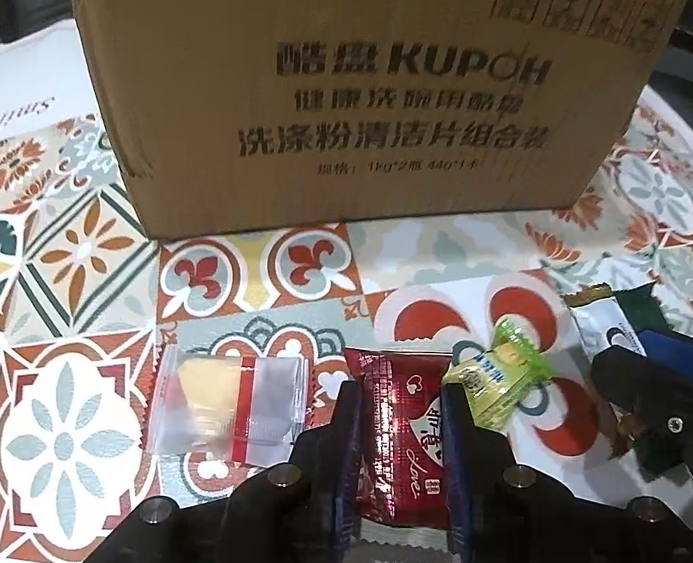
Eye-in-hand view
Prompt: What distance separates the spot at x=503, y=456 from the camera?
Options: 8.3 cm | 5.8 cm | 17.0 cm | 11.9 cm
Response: 8.3 cm

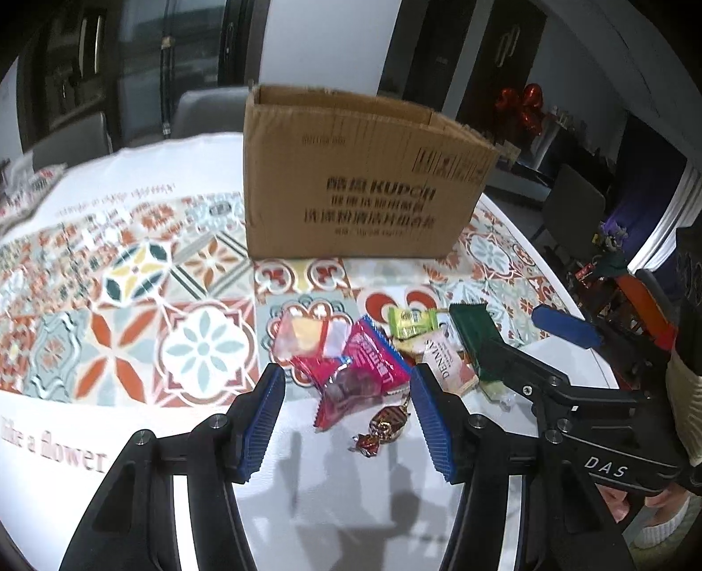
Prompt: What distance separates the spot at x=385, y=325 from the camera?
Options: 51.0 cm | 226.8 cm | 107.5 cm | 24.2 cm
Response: 24.2 cm

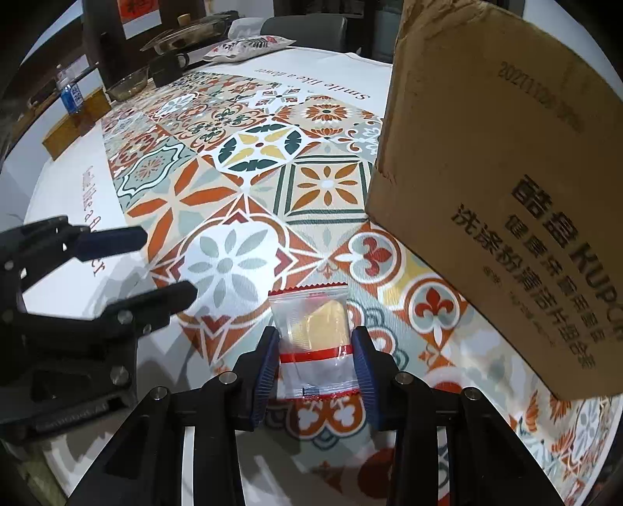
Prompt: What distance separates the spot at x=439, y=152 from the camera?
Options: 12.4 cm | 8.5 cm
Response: 8.5 cm

